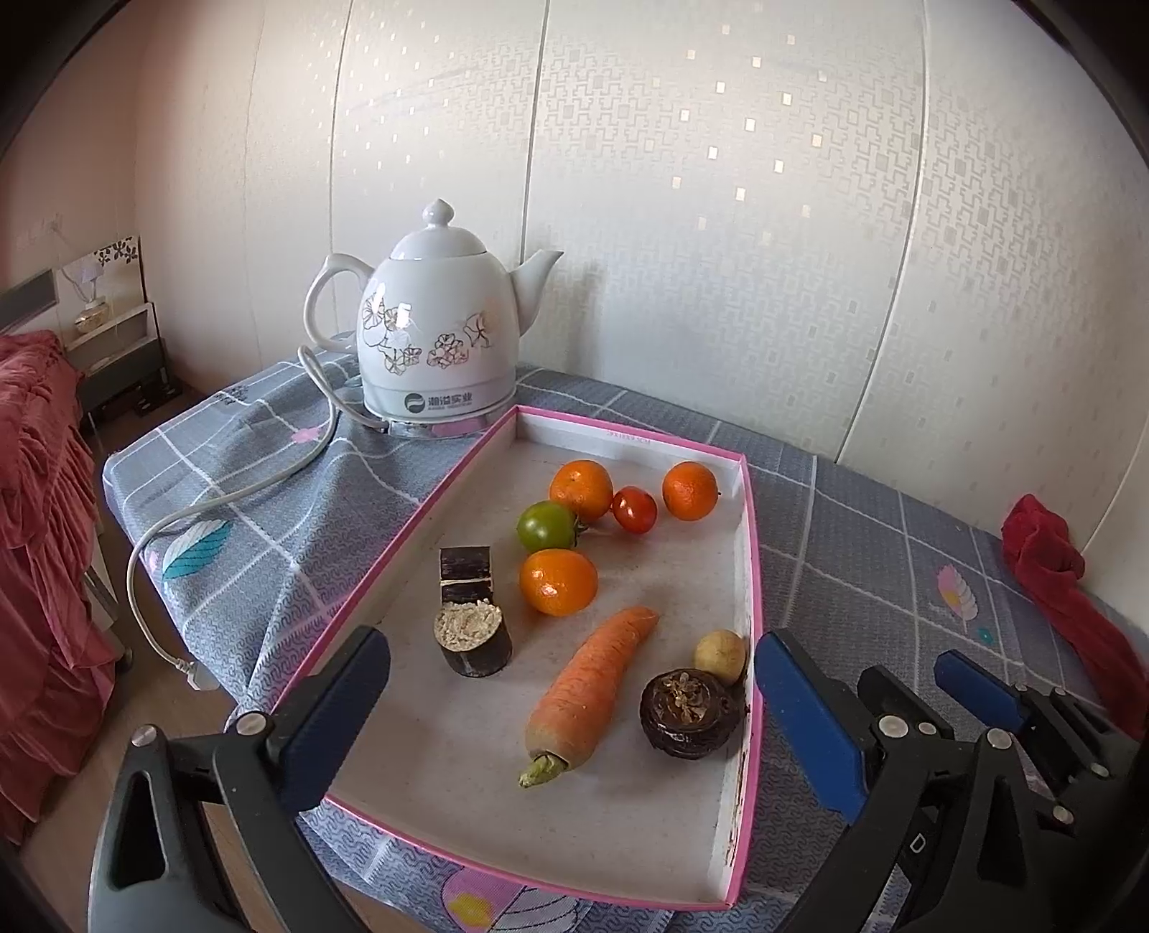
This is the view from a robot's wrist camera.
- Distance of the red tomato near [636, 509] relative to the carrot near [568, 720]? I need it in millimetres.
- My estimate is 147 millimetres.
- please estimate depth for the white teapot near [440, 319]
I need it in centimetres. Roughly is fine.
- About 31 centimetres from the camera.
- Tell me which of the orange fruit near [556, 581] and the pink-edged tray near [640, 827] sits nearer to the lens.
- The pink-edged tray is nearer the lens.
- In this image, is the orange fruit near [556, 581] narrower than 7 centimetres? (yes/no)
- yes
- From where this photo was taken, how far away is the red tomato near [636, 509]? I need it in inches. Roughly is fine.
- About 11 inches from the camera.
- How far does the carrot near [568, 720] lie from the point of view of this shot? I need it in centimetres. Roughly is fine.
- About 15 centimetres from the camera.
